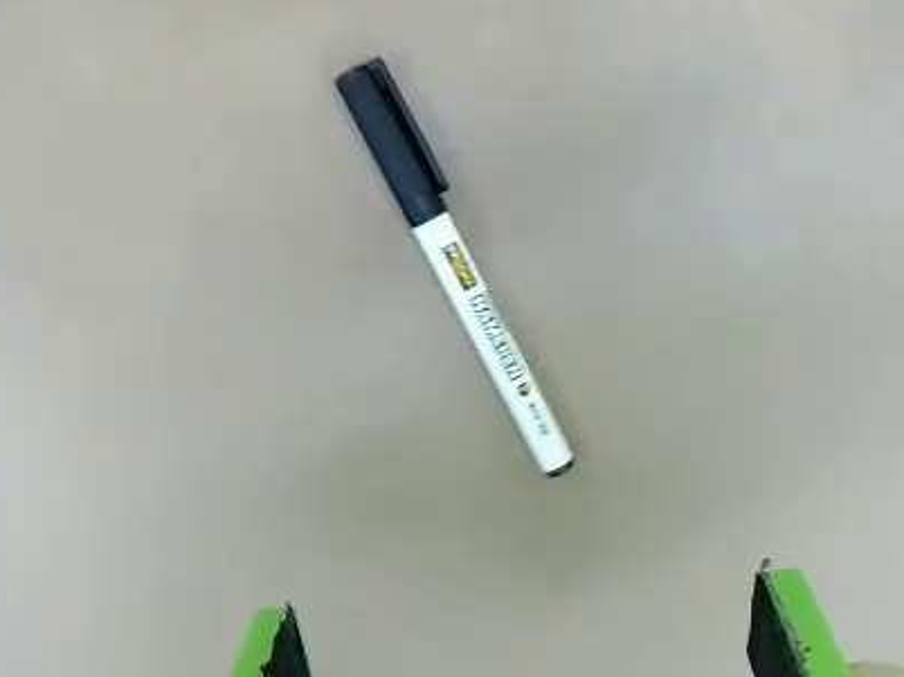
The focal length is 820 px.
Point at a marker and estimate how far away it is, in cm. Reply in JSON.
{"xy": [372, 95], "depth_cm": 22.8}
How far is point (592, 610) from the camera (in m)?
0.269
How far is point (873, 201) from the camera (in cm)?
23.1
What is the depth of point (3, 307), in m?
0.262
